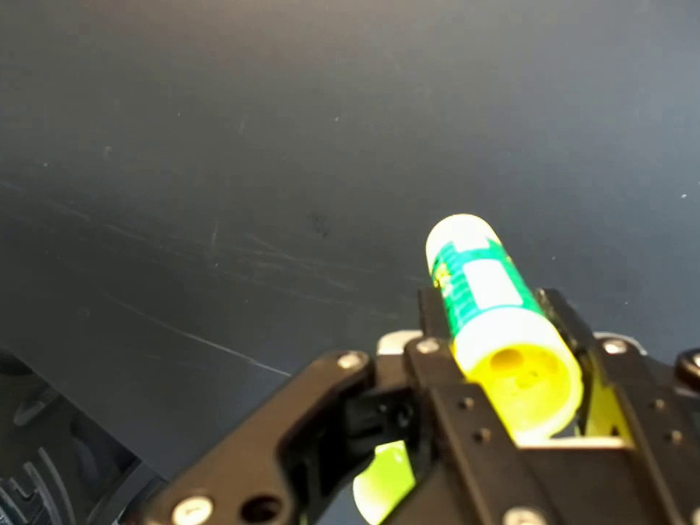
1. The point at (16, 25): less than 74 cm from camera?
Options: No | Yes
Yes
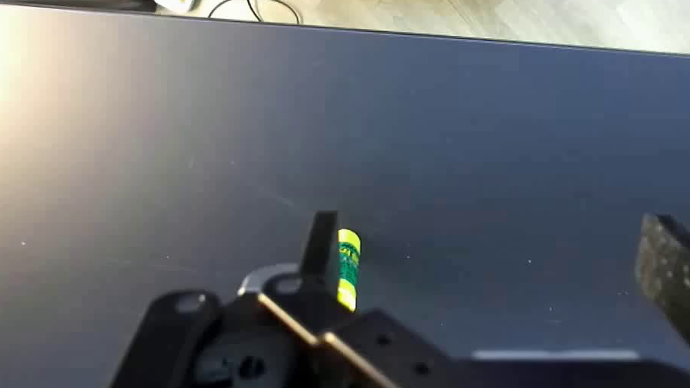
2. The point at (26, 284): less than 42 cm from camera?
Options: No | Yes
No
